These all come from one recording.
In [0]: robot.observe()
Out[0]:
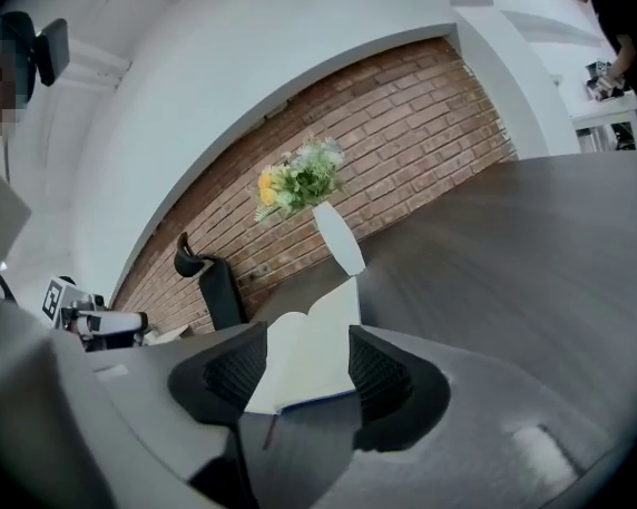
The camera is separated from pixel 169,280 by 94.4 centimetres.
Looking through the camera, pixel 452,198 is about 49.6 centimetres away.
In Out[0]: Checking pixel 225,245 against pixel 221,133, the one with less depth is pixel 221,133.
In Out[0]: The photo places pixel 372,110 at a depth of 52.7 centimetres.
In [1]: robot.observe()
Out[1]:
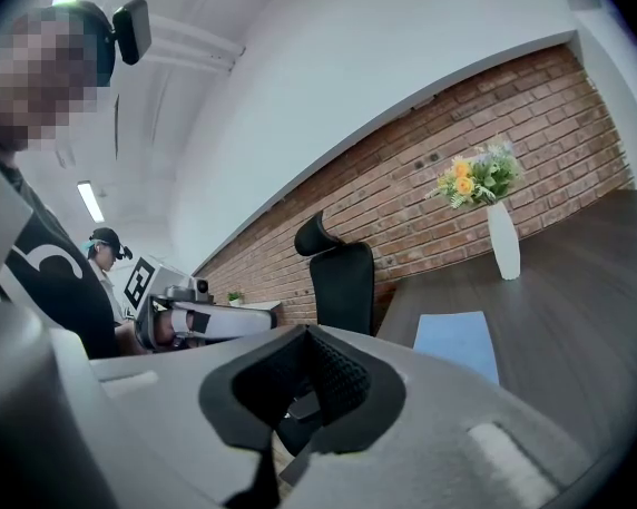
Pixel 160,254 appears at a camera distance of 290.6 centimetres.
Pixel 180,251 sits 266.1 centimetres from the camera.
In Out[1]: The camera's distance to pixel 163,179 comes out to 200.9 centimetres.
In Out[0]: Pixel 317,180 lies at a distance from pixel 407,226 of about 36.3 centimetres.
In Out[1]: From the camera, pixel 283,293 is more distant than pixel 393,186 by 61.8 centimetres.
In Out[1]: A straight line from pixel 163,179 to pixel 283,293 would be 288.2 centimetres long.
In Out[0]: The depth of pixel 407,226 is 53.6 centimetres.
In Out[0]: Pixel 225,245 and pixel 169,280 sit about 64.4 centimetres from each other.
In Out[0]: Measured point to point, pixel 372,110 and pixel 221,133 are 60.2 centimetres apart.
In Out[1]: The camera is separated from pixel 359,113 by 54.6 centimetres.
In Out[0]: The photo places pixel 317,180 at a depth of 34.5 centimetres.
